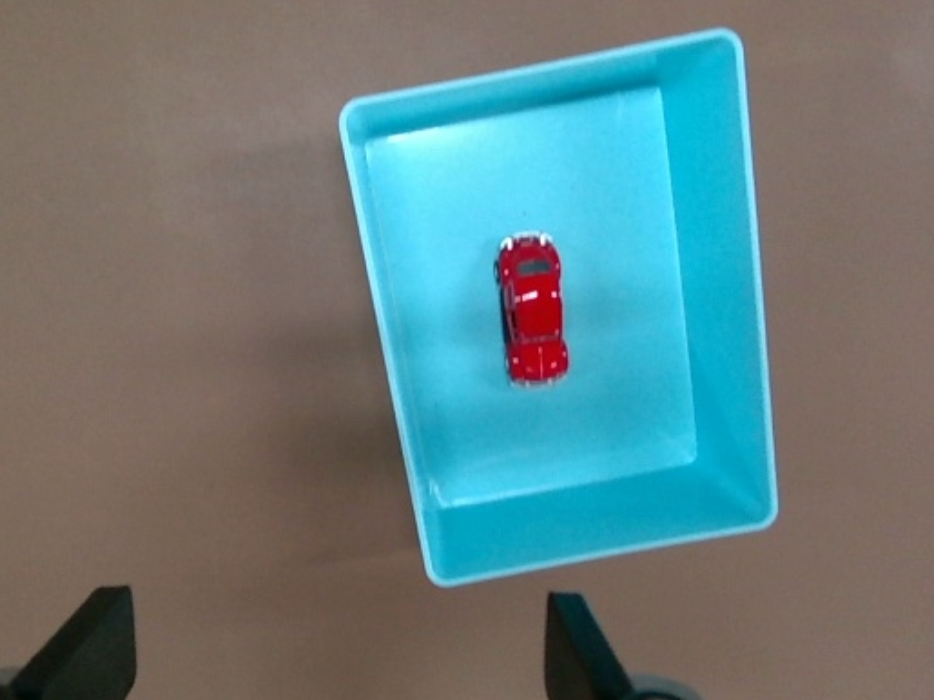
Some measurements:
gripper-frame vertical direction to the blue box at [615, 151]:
up
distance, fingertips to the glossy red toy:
0.37 meters
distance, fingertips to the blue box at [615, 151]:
0.44 meters
